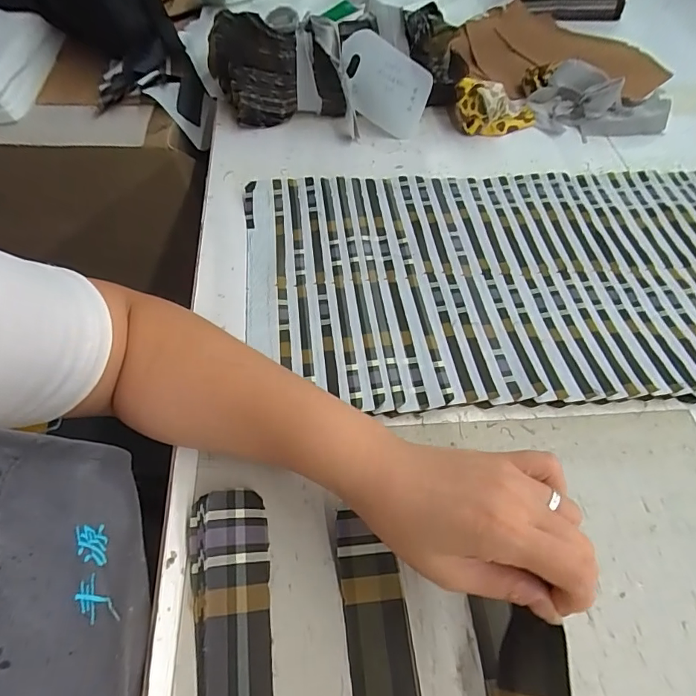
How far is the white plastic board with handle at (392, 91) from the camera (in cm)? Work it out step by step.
Opposite edges: (340, 54), (422, 114)
Real size ≈ 10.9 cm
Apparent size = √((422 − 340)² + (114 − 54)²) = 102 px
Focal length ≈ 460 px
Depth = focal length × real size ÷ apparent size = 460 × 10.9 ÷ 102 = 49.2 cm
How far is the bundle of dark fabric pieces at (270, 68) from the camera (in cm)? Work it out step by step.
Opposite edges: (208, 69), (335, 69)
Real size ≈ 14.1 cm
Apparent size = 335 − 208 = 127 px
Depth = focal length × real size ÷ apparent size = 460 × 14.1 ÷ 127 = 51.1 cm
